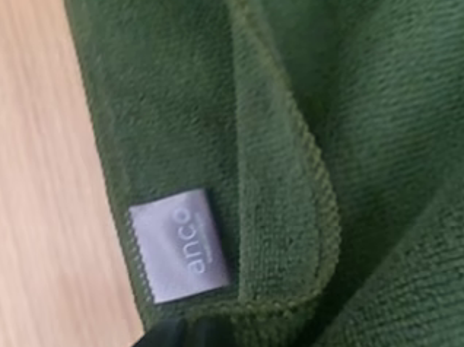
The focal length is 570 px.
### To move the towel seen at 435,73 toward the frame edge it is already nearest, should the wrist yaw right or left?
Left.

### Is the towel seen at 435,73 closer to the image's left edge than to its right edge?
No.

